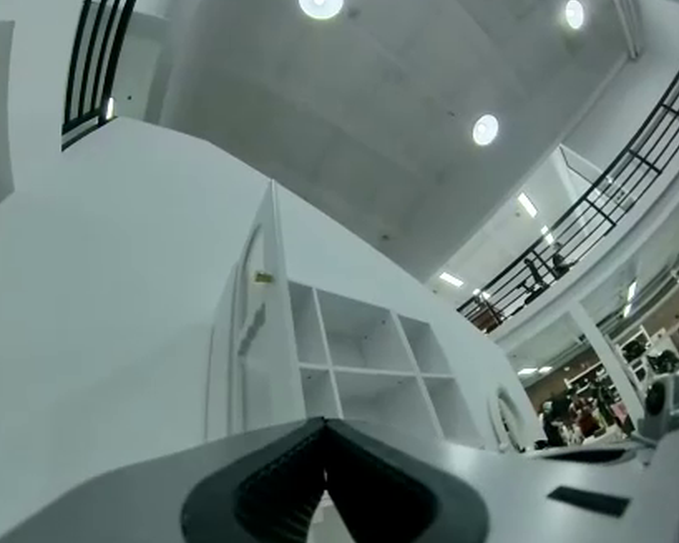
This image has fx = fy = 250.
* **distance camera to point [455, 115] (metres):** 3.5
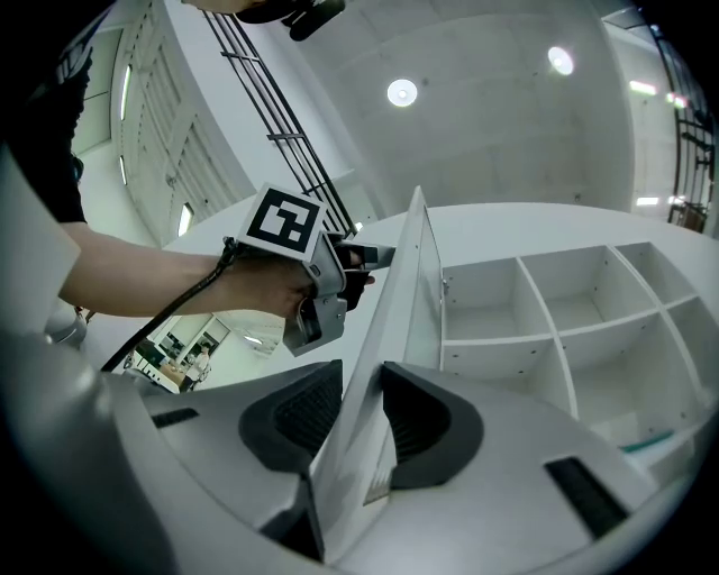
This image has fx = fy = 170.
* **distance camera to point [478, 174] (metres):** 2.5
